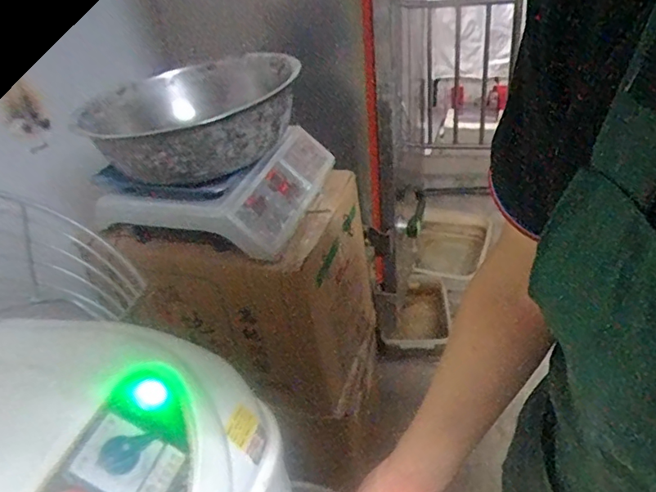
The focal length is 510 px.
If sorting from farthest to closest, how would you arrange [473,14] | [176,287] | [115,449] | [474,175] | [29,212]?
[473,14]
[474,175]
[176,287]
[29,212]
[115,449]

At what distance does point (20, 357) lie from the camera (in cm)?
49.6

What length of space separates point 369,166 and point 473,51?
167.3 cm

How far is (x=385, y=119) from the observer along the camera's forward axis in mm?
1040

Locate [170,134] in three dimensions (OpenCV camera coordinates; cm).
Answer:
(-18.8, -13.3, 61.2)

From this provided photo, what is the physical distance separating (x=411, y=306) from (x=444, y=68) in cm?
154.0

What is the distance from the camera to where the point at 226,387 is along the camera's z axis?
52.2cm

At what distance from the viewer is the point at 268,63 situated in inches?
31.28

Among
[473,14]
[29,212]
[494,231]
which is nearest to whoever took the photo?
[29,212]

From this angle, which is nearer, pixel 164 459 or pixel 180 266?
pixel 164 459

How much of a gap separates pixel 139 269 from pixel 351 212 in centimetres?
36.6

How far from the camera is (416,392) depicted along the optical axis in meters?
1.34

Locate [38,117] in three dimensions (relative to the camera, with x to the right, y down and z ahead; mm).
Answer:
(-461, -205, 815)

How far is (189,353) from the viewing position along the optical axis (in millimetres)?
518

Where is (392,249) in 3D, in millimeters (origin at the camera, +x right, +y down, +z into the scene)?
(155, 9, 1239)

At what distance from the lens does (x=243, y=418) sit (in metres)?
0.52

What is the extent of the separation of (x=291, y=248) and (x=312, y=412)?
405mm

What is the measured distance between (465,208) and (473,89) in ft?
3.54

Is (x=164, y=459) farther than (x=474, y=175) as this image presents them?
No

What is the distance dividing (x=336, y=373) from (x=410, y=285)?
56.8 cm

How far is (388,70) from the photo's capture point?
0.99m

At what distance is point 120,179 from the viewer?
27.07 inches

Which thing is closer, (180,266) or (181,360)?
(181,360)
